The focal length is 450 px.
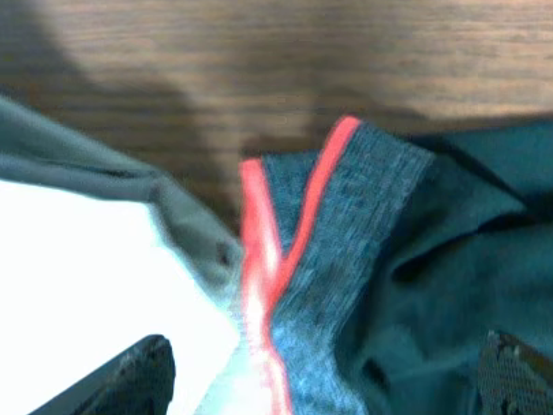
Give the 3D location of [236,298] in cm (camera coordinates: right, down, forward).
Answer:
(-1.8, 4.4, 22.0)

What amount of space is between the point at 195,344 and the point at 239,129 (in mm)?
113

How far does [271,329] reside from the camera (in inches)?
7.04

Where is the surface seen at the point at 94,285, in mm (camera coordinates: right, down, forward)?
(-51, 22, 132)

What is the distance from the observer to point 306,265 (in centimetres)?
17.9

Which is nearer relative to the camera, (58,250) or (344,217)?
(58,250)

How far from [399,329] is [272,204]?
7.4cm

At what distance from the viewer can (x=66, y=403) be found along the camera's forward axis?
0.068 metres

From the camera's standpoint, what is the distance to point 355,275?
17.6cm

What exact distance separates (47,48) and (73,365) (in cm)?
17.0

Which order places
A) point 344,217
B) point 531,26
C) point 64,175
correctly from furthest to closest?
point 531,26, point 344,217, point 64,175

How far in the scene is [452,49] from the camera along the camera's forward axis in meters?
0.213

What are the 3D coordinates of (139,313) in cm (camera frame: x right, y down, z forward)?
(-4.0, 3.1, 13.8)

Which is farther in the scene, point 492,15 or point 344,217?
point 492,15

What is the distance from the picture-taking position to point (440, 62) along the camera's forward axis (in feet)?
0.702

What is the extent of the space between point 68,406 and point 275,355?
12.1 centimetres

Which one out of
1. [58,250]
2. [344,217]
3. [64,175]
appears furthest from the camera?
[344,217]

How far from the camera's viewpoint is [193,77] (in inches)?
8.91

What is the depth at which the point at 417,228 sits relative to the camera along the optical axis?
0.180 m

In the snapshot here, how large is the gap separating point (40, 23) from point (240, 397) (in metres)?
0.212

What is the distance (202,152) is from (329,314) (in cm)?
10.4

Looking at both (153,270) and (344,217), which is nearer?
(153,270)

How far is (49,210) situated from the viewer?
0.131 m
